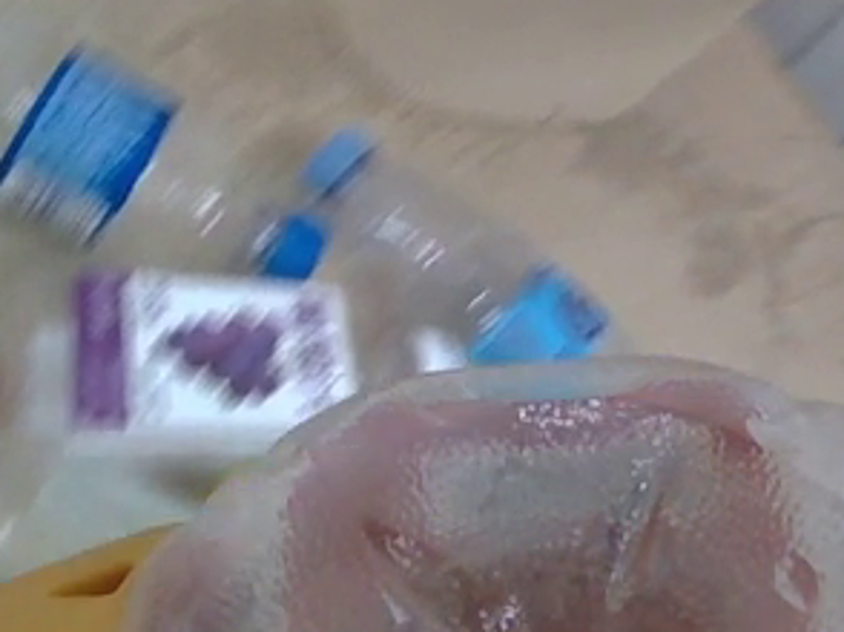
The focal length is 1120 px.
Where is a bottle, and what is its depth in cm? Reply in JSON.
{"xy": [81, 147], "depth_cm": 37.1}
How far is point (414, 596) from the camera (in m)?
0.06
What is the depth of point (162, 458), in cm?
34.5
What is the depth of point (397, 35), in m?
0.52
